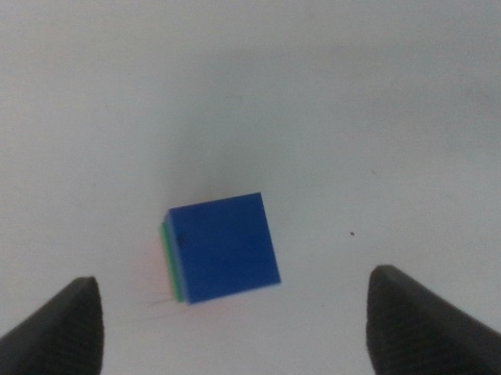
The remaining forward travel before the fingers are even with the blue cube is 12.1 cm.
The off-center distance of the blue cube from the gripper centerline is 0.9 cm to the left.
